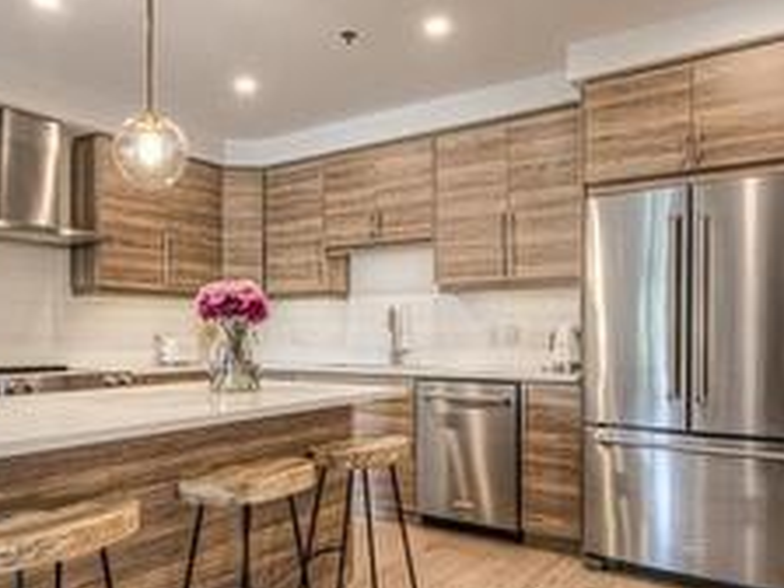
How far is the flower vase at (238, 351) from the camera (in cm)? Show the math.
Endpoints: (235, 318), (235, 392)
Real span ≈ 27.5 cm
Span in pixels = 392 - 318 = 74 px
Focal length ≈ 710 px
Distance = focal length * real span / span in pixels = 710 * 27.5 / 74 = 263.9 cm
